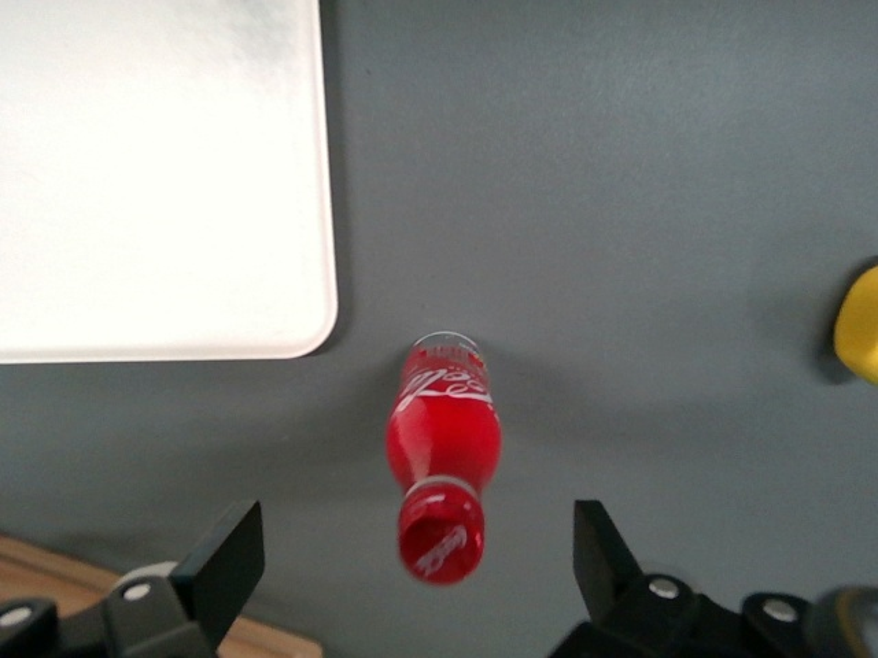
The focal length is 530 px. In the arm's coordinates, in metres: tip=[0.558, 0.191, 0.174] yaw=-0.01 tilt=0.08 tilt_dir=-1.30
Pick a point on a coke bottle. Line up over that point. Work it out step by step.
Coke bottle: at (442, 432)
Spot straight below the gripper: (415, 468)
Gap right in the picture ≈ 0.010 m
Gap up in the picture ≈ 0.001 m
Picture right, in the arm's axes = (cos(yaw), sin(yaw)) = (cos(-0.01), sin(-0.01)) = (1.000, -0.010)
Picture up, in the arm's axes = (-sin(yaw), cos(yaw)) = (0.010, 1.000)
Move = gap right × picture right + gap up × picture up = 0.010 × (1.000, -0.010) + 0.001 × (0.010, 1.000) = (0.010, 0.001) m
Target = tip + move = (0.558, 0.191) + (0.010, 0.001) = (0.568, 0.192) m
Distance to move = √(0.010² + 0.001²) = 0.010 m
Lined up to begin with (within 0.02 m)? 0.010 < 0.02, so yes
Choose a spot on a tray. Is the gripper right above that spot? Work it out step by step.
Tray: at (165, 180)
Spot straight below the gripper: (415, 468)
Gap right in the picture ≈ -0.149 m
Gap up in the picture ≈ 0.111 m
Picture right, in the arm's axes = (cos(yaw), sin(yaw)) = (cos(-0.01), sin(-0.01)) = (1.000, -0.010)
Picture up, in the arm's axes = (-sin(yaw), cos(yaw)) = (0.010, 1.000)
Move = gap right × picture right + gap up × picture up = -0.149 × (1.000, -0.010) + 0.111 × (0.010, 1.000) = (-0.148, 0.112) m
Target = tip + move = (0.558, 0.191) + (-0.148, 0.112) = (0.410, 0.303) m
Distance to move = √((-0.148)² + 0.112²) = 0.186 m
Lined up (within 0.02 m)? 0.186 ≥ 0.02, so no
